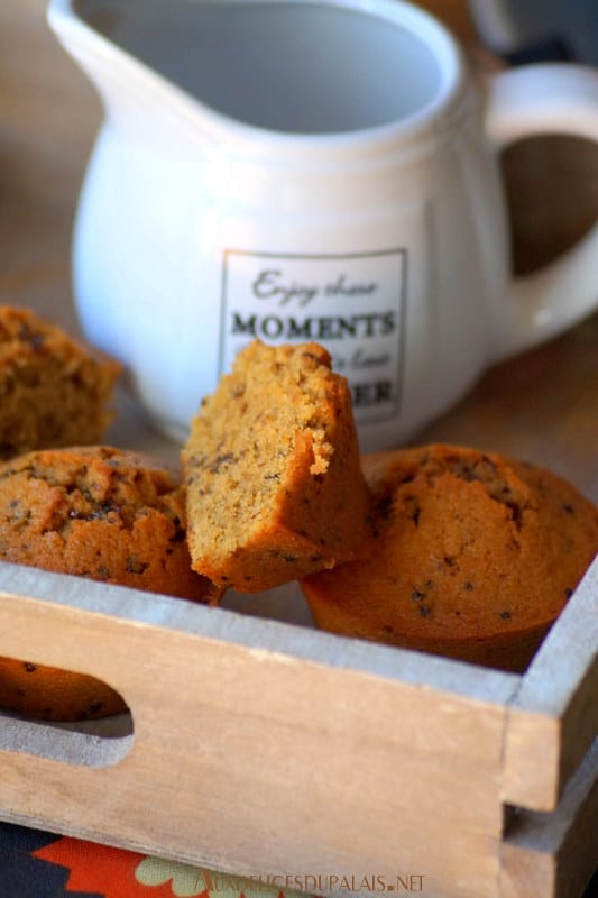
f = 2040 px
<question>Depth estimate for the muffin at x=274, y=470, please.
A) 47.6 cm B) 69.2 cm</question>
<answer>A)</answer>
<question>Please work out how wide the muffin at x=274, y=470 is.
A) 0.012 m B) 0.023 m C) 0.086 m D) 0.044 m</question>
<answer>D)</answer>
